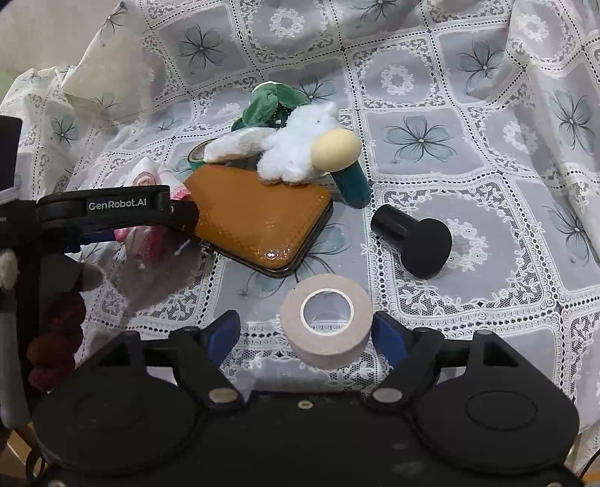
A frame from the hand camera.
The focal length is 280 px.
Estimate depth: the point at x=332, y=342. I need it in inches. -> 4.4
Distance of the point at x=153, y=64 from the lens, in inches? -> 12.3
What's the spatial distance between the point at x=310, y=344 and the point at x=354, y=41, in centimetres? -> 36.2
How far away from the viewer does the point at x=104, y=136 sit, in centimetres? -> 39.7
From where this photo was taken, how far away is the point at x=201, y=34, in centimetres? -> 27.6
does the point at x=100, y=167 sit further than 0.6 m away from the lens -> no
